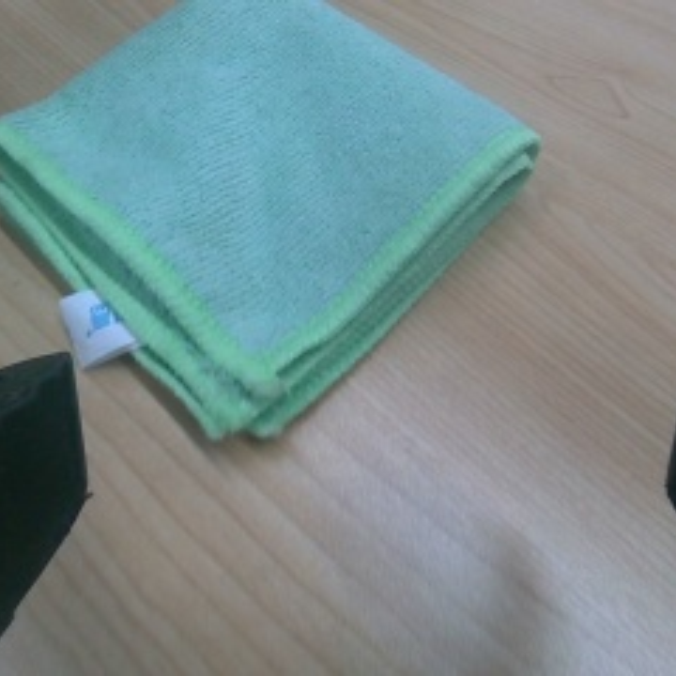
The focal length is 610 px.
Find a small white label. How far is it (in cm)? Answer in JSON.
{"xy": [99, 333], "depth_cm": 15.9}
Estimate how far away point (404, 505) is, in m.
0.144
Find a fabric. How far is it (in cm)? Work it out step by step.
Position in the image: (257, 176)
Edges: (108, 302), (386, 42)
Apparent size = sqrt((386 - 108)^2 + (302 - 42)^2) = 381 px
Real size: about 11.3 cm
Depth = focal length * real size / apparent size = 610 * 11.3 / 381 = 18.1 cm
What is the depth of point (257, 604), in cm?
13.5
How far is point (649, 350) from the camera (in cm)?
16.2
